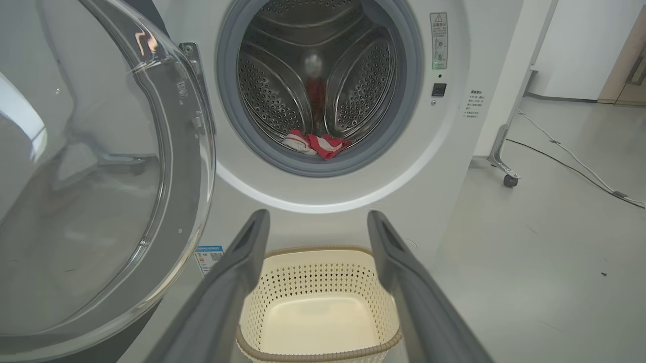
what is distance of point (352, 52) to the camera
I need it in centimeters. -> Looks like 59.0 centimeters.
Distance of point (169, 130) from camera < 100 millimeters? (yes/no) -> no
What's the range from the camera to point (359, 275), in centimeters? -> Around 51.2 centimeters.
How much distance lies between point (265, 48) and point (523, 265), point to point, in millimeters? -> Around 894 millimeters.
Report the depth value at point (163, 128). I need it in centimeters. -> 25.7 centimeters or so.
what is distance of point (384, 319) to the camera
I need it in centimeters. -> Around 44.1 centimeters.
